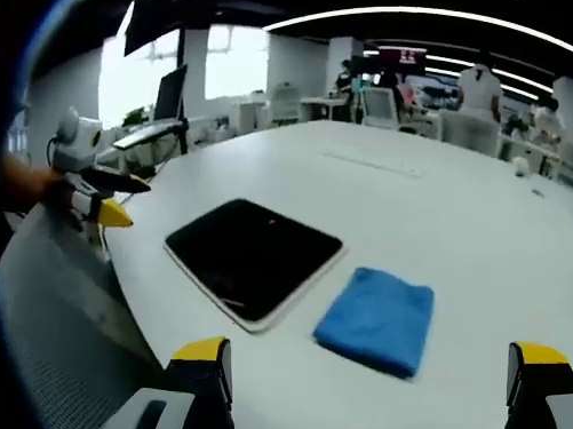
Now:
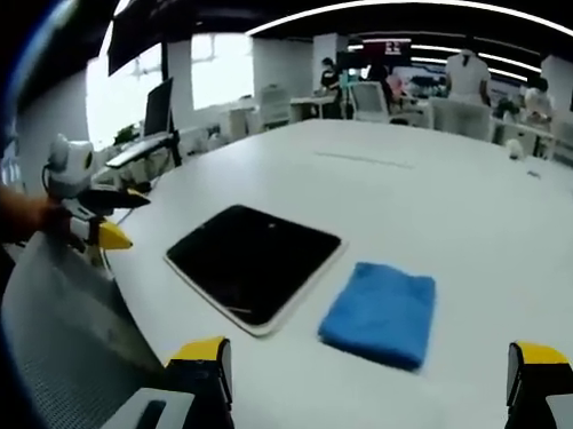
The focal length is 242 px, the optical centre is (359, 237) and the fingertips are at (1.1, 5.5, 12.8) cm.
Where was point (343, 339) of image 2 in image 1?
[339, 342]
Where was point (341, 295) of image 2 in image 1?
[339, 298]
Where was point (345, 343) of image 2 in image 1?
[341, 347]
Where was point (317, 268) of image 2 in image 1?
[317, 269]
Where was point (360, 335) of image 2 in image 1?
[357, 340]
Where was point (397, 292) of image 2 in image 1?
[395, 299]
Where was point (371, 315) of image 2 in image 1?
[368, 320]
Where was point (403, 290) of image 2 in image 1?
[402, 298]
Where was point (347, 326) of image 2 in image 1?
[343, 330]
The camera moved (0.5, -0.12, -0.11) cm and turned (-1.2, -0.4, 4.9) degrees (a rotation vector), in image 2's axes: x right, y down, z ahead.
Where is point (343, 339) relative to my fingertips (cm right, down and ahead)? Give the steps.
In image 1: (339, 342)
Lens distortion: small
Without the rotation = (339, 342) rotated by (1.2, 0.4, -4.9) degrees = (350, 337)
Parallax in x = 350 - 343 = 7 px, too small to triangulate
Estimated depth ≈ 18.1 cm
Right of the camera ≈ -1.3 cm
Down from the camera ≈ 8.1 cm
From the fingertips = (right, down, depth) - fingertips = (-1.3, 8.1, 18.1) - (1.1, 5.5, 12.8) = (-2.4, 2.6, 5.3) cm
Would the fingertips close on that exact spot? no
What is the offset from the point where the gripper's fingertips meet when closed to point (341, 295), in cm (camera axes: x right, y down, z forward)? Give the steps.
In image 1: (339, 298)
Lens distortion: small
Without the rotation = (339, 298) rotated by (1.2, 0.4, -4.9) degrees = (346, 294)
Parallax in x = 346 - 341 = 5 px, too small to triangulate
Estimated depth ≈ 22.1 cm
Right of the camera = (x - centre x) * depth / focal length = (341 - 359) * 22.1 / 242 = -1.6 cm
Down from the camera = (y - centre y) * depth / focal length = (295 - 237) * 22.1 / 242 = 5.3 cm
From the fingertips = (right, down, depth) - fingertips = (-1.6, 5.3, 22.1) - (1.1, 5.5, 12.8) = (-2.7, -0.2, 9.3) cm
Would the fingertips close on that exact spot? no
